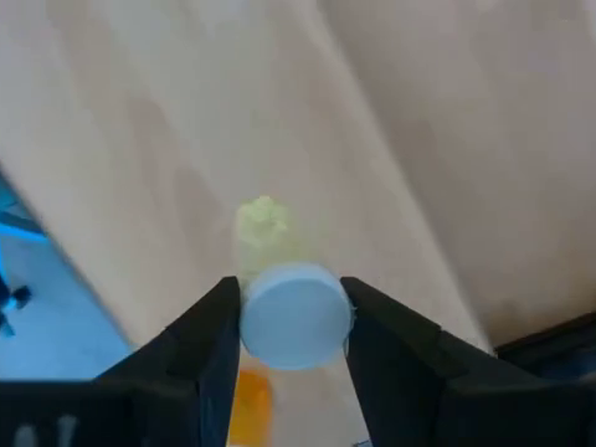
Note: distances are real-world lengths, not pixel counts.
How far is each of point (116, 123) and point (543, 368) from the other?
11.91 inches

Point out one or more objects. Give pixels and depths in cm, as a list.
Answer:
- white-capped bottle (292,318): 8.7 cm

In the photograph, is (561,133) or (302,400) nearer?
(561,133)

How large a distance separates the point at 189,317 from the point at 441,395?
0.149ft

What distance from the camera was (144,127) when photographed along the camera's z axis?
207 millimetres

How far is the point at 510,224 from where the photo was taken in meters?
0.264

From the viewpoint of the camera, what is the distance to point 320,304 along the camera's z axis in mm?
87

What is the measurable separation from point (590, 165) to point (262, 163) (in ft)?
0.624

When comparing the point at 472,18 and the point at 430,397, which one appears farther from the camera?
the point at 472,18

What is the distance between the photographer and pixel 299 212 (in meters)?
0.220

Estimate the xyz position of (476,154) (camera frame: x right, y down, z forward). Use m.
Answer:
(0.104, -0.041, 0.249)

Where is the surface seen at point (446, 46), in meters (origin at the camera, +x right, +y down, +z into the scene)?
(0.081, -0.097, 0.229)

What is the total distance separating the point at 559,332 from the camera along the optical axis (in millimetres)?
284

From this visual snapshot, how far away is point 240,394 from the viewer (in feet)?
0.783

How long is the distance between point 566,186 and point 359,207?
0.132 meters

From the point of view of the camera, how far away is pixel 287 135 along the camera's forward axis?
206 mm

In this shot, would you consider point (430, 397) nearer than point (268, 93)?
Yes

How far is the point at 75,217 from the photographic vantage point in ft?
0.747
